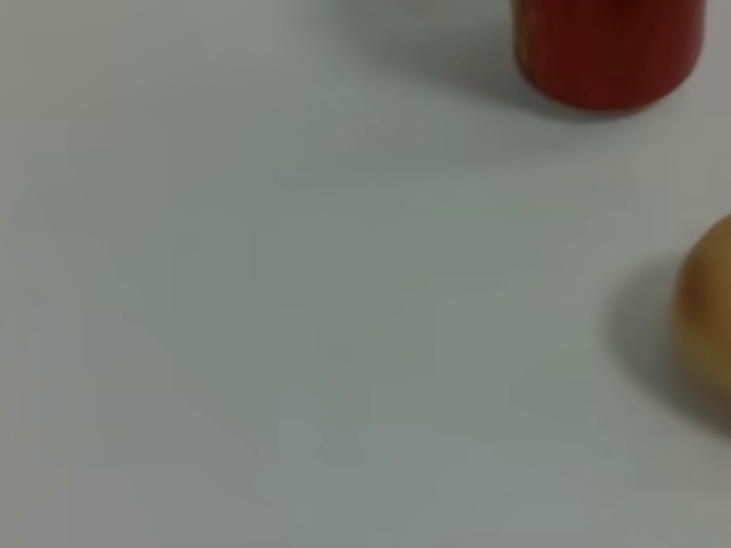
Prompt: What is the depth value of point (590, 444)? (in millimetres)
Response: 407 millimetres

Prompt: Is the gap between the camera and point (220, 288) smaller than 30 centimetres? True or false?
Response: false

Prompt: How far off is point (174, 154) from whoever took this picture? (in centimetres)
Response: 48.9 centimetres

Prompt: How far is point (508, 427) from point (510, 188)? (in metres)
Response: 0.090 metres

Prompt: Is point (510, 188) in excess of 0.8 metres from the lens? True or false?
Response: false

